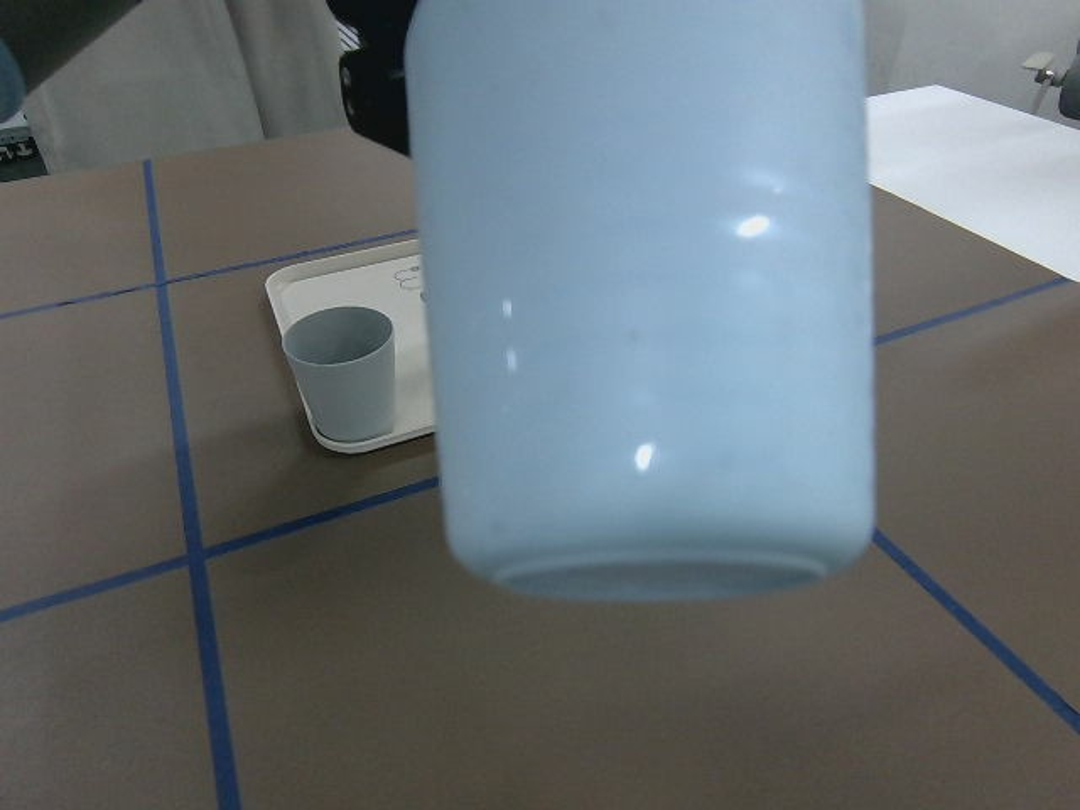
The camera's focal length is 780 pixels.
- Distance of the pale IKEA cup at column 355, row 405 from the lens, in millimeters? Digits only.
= 548
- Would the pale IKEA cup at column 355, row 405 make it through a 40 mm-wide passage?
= No.
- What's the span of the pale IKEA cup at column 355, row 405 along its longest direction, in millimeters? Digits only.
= 97
